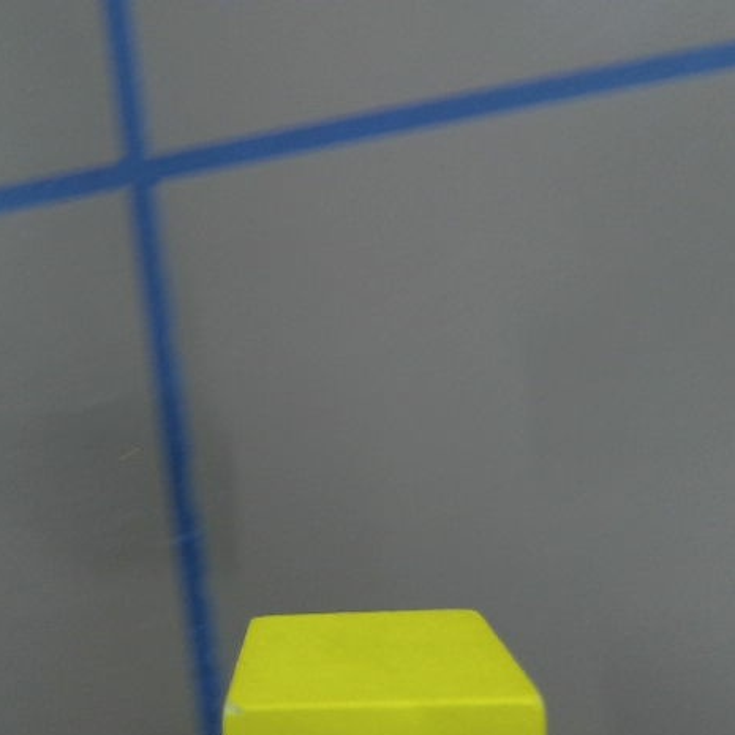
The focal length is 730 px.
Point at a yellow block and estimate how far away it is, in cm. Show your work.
Pixel: (381, 683)
Endpoints: (233, 684), (531, 684)
Size in the image = 531 - 233 = 298 px
Physical size: about 5.0 cm
Depth = focal length * physical size / size in the image = 730 * 5.0 / 298 = 12.2 cm
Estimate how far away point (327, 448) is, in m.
0.280
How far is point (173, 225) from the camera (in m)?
0.284
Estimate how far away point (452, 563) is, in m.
0.278
